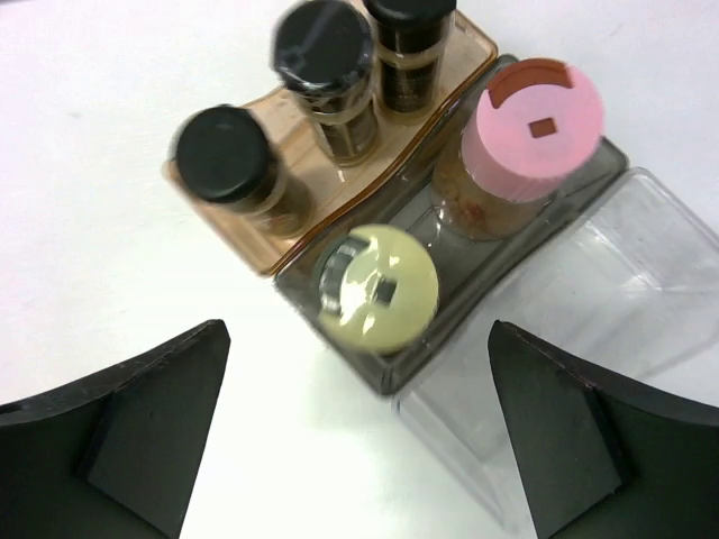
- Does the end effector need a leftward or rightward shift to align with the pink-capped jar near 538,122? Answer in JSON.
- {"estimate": "right"}
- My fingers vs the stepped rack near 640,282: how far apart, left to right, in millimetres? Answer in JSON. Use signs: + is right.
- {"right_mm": 166}
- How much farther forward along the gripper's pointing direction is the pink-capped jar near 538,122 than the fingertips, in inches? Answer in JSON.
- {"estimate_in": 2.5}
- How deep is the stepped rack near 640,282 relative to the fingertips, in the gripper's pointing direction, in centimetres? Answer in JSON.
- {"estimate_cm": 8.1}
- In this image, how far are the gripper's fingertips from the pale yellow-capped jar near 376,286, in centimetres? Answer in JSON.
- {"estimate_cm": 2.0}
